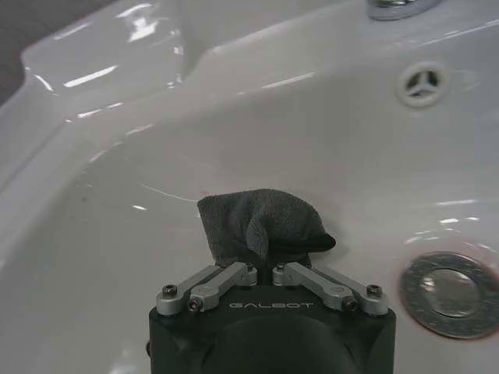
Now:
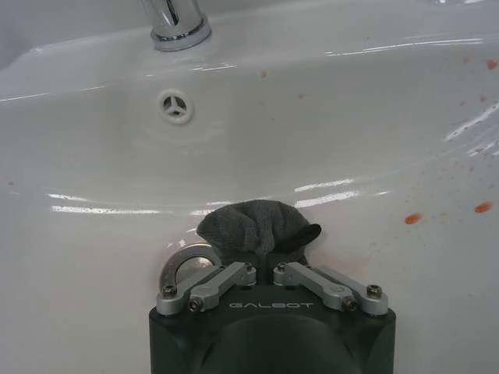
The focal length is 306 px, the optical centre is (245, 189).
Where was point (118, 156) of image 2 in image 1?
[329, 153]
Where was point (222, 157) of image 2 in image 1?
[474, 142]
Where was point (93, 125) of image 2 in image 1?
[305, 120]
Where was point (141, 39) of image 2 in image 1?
[348, 12]
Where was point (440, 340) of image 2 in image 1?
out of view
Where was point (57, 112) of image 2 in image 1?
[263, 110]
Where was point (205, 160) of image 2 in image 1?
[447, 149]
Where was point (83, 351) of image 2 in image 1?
out of view
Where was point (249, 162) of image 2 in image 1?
out of view
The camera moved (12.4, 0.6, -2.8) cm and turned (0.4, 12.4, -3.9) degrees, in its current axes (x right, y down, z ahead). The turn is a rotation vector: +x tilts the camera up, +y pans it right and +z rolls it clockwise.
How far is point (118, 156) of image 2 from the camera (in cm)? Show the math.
Match in image 1: (329, 153)
Lens distortion: small
Without the rotation = (329, 153) rotated by (-0.4, -12.4, 3.9) degrees = (263, 160)
Disparity in x = 263 - 118 = 145 px
Pixels from centre = 263 - 245 = 18 px
Depth = (focal length * move right - pixels from centre * move ahead) / disparity = (306 * 12.4 - 18 * (-2.8)) / 145 = (3794.4 - (-50.4)) / 145 = 3844.8 / 145 = 26.5 cm
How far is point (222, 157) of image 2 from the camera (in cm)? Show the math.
Match in image 1: (474, 142)
Lens distortion: small
Without the rotation = (474, 142) rotated by (-0.4, -12.4, 3.9) degrees = (386, 161)
Disparity in x = 386 - 222 = 164 px
Pixels from centre = 386 - 245 = 141 px
Depth = (focal length * move right - pixels from centre * move ahead) / disparity = (306 * 12.4 - 141 * (-2.8)) / 164 = (3794.4 - (-394.8)) / 164 = 4189.2 / 164 = 25.5 cm
